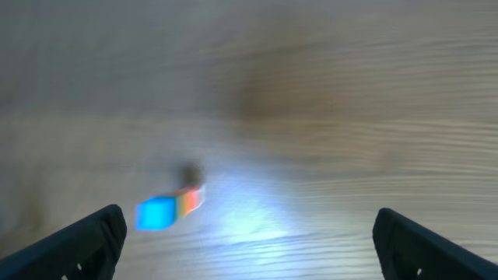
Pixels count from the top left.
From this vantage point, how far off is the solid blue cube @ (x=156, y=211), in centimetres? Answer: Looks like 25.0 centimetres.
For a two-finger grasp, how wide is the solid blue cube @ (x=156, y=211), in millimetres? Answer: I'd say 38 millimetres.
